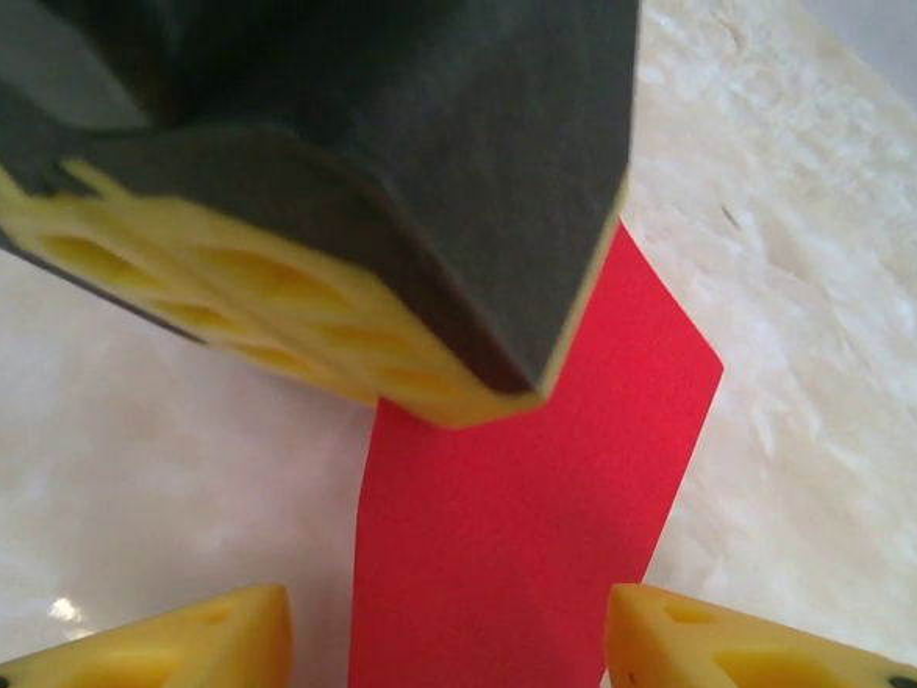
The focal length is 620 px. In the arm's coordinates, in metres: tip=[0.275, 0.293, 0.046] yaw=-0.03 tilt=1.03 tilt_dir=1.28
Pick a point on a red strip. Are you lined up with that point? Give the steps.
Red strip: at (525, 516)
Spot straight below the gripper: (383, 641)
Gap right in the image ~ 0.030 m
Gap up in the image ~ 0.027 m
Image right, in the arm's axes = (cos(yaw), sin(yaw)) = (cos(-0.03), sin(-0.03)) = (1.000, -0.030)
Image up, in the arm's axes = (-sin(yaw), cos(yaw)) = (0.030, 1.000)
Move = gap right * image right + gap up * image up = 0.030 * (1.000, -0.030) + 0.027 * (0.030, 1.000) = (0.031, 0.026) m
Goal = tip + move = (0.275, 0.293) + (0.031, 0.026) = (0.306, 0.319) m
Length of the move = sqrt(0.031**2 + 0.026**2) = 0.040 m
Lined up (within 0.02 m)? 0.040 >= 0.02, so no
